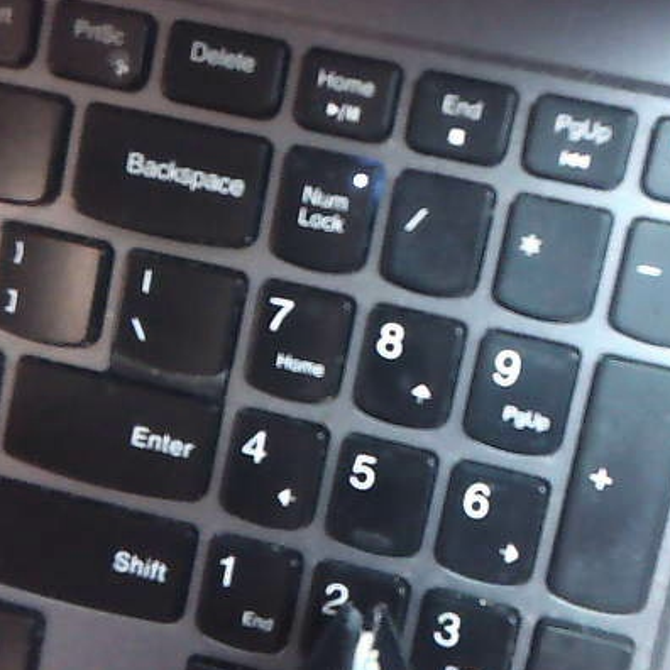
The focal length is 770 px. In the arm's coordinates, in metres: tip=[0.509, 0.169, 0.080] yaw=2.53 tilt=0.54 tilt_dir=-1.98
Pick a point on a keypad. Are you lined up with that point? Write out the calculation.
Keypad: pixel (386, 417)
Where the gripper would land: (377, 575)
Error right in the picture ≈ 0.002 m
Error up in the picture ≈ 0.022 m
Picture right, in the arm's axes = (cos(yaw), sin(yaw)) = (cos(2.53), sin(2.53)) = (-0.819, 0.574)
Picture up, in the arm's axes = (-sin(yaw), cos(yaw)) = (-0.574, -0.819)
Move = error right * picture right + error up * picture up = 0.002 * (-0.819, 0.574) + 0.022 * (-0.574, -0.819) = (-0.014, -0.017) m
New position = tip + move = (0.509, 0.169) + (-0.014, -0.017) = (0.495, 0.152) m
Length of the move = sqrt((-0.014)^2 + (-0.017)^2) = 0.022 m
Lined up (within 0.02 m)? 0.022 >= 0.02, so no
